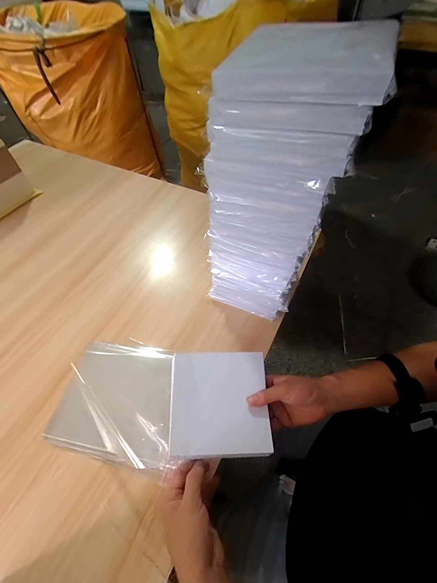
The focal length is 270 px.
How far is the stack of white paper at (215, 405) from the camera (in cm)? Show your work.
Edge pixels: (221, 352), (221, 458)
True size ≈ 16.7 cm
Apparent size = 458 − 352 = 106 px
Distance from the camera = focal length × true size / apparent size = 270 × 16.7 / 106 = 42.5 cm
